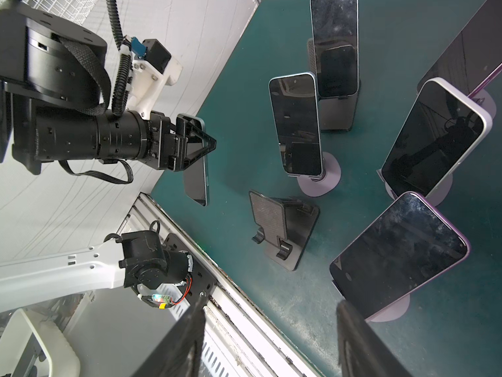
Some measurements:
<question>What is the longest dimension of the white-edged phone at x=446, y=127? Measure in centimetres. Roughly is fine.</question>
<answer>around 14 centimetres</answer>
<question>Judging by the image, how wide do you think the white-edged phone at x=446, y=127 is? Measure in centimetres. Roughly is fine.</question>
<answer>around 7 centimetres</answer>
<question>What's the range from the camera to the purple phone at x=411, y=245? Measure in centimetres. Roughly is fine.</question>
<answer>around 22 centimetres</answer>
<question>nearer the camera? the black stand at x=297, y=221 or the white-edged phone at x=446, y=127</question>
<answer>the white-edged phone</answer>
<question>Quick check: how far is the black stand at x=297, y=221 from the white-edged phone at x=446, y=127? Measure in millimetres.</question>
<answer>around 256 millimetres</answer>
